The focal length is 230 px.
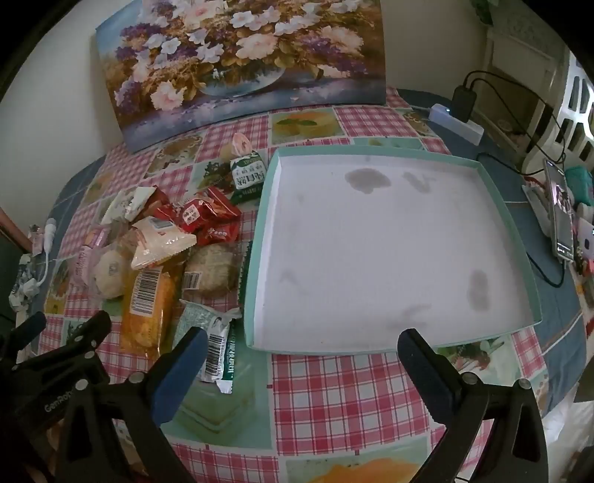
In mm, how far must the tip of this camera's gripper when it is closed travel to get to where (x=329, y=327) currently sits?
63

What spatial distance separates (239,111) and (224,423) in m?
0.488

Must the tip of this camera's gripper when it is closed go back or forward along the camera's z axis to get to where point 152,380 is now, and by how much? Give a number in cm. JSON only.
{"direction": "back", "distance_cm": 7.1}

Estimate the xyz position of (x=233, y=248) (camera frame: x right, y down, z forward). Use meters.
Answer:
(-0.066, -0.013, 0.217)

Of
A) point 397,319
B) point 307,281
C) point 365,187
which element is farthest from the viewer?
point 365,187

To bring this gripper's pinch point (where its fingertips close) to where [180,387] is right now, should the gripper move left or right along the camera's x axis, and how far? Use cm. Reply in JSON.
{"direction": "left", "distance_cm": 4.7}

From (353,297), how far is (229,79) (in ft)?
1.426

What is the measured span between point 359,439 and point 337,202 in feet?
0.757

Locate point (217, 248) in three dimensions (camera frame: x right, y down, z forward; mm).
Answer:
(-81, -13, 212)

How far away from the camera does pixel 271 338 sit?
0.606 feet

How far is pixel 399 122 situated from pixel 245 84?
11.54 inches

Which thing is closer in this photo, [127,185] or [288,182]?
[288,182]

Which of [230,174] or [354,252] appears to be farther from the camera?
[230,174]

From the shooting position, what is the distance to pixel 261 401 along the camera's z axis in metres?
0.158

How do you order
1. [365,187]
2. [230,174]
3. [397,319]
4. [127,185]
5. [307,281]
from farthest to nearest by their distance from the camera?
[127,185] > [230,174] > [365,187] > [307,281] > [397,319]

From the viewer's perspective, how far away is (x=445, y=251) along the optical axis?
20.4 centimetres

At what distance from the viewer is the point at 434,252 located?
20.5cm

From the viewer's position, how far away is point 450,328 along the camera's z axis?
169 mm

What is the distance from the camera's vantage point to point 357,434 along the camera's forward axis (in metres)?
0.134

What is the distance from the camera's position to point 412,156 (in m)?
0.252

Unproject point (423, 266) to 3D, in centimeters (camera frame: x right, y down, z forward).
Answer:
(12.0, 0.4, 20.0)

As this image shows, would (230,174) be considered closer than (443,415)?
No

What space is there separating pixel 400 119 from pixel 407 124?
0.070 feet

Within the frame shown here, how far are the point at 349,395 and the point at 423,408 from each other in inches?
2.55

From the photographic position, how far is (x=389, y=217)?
9.02 inches

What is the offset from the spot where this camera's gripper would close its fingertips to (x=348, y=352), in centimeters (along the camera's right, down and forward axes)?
(3.8, 3.7, 4.3)

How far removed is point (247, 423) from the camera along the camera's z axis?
0.486 feet
